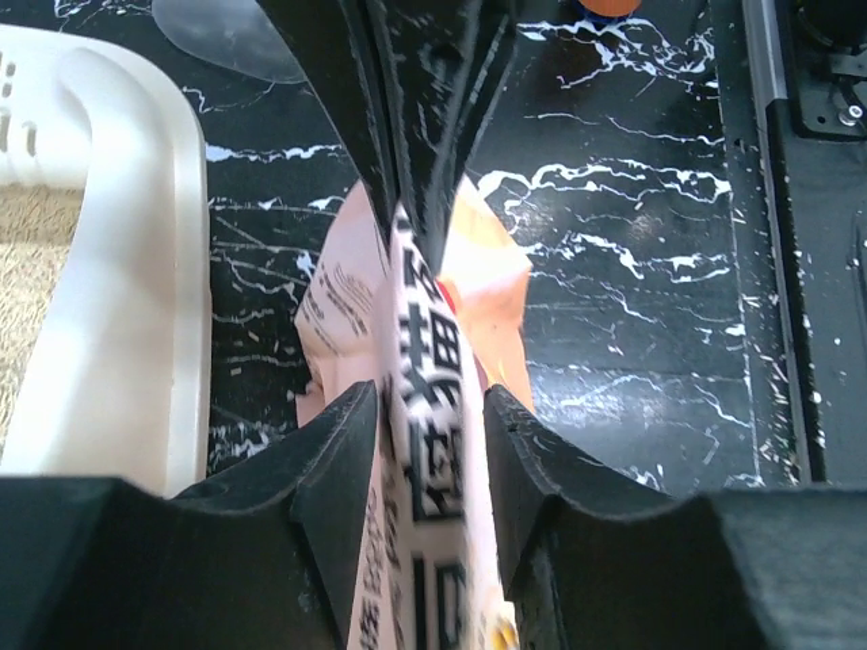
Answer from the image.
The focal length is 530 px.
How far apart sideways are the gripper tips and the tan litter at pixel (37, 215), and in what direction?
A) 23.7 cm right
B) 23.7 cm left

B

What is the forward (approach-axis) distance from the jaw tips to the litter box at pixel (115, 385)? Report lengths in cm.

2.5 cm

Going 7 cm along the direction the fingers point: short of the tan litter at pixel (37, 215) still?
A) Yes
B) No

A

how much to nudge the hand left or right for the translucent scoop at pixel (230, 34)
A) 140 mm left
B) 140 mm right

A

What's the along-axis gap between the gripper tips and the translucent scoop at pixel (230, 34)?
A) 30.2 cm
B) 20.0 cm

A

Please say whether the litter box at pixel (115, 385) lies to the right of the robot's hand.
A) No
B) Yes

A

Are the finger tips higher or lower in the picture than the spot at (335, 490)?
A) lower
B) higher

B

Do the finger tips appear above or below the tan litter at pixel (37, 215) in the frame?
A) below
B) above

A

